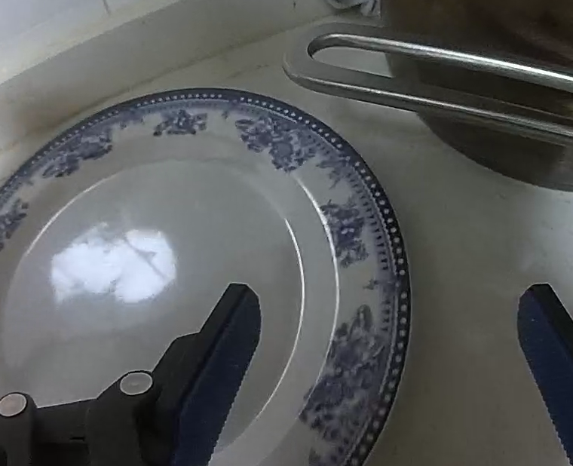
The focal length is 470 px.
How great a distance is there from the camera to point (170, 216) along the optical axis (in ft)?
0.651

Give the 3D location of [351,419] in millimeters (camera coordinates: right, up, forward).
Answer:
(16, -54, 126)

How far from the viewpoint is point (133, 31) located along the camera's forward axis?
23.8 cm

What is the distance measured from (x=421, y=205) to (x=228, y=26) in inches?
6.35

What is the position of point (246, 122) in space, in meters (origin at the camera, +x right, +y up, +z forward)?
(-0.019, 0.049, 0.205)

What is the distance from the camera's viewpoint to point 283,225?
0.594ft

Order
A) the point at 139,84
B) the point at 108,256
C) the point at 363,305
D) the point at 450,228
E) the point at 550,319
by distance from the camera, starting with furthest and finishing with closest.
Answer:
the point at 139,84 > the point at 108,256 > the point at 450,228 > the point at 363,305 > the point at 550,319

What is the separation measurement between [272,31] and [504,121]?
0.194 metres

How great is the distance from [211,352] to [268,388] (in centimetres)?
6.3

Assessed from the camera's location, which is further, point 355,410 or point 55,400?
point 55,400

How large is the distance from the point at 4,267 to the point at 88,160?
0.069 metres

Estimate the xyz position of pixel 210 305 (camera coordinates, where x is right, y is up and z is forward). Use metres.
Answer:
(-0.029, -0.027, 0.171)

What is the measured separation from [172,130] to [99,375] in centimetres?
11.7

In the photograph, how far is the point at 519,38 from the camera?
0.121 metres

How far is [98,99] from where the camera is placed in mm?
259

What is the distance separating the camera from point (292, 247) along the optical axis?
175 millimetres

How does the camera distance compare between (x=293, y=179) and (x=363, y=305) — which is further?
(x=293, y=179)

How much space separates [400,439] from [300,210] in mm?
91

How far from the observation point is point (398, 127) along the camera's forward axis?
0.203 meters

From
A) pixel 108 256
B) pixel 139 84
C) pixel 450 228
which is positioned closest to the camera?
pixel 450 228

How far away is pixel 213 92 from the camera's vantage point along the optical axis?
0.219 m

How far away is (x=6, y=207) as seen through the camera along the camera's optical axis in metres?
0.208

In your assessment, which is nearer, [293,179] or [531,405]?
[531,405]
